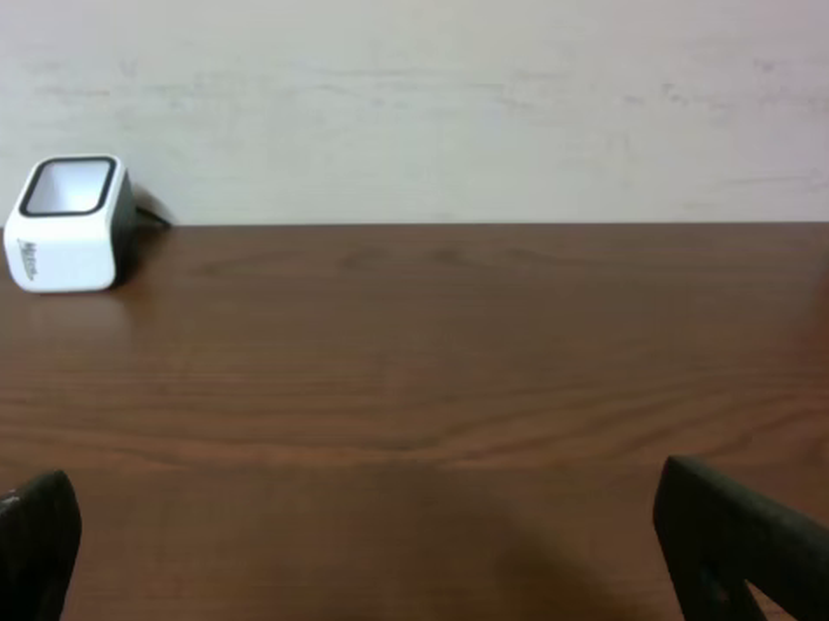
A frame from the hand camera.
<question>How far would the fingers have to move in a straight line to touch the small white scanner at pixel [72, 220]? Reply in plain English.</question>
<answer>Straight-line range from the fingertips to the small white scanner at pixel [72, 220]: 44.8 centimetres.</answer>
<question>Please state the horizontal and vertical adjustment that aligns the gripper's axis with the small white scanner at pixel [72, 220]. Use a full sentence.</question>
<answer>The gripper should go 23.5 centimetres to the left and 5.3 centimetres down.</answer>
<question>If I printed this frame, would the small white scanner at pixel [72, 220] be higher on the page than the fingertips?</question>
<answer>Yes.</answer>
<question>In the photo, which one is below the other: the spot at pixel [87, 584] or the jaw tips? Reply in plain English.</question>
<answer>In the photo, the spot at pixel [87, 584] is below the jaw tips.</answer>
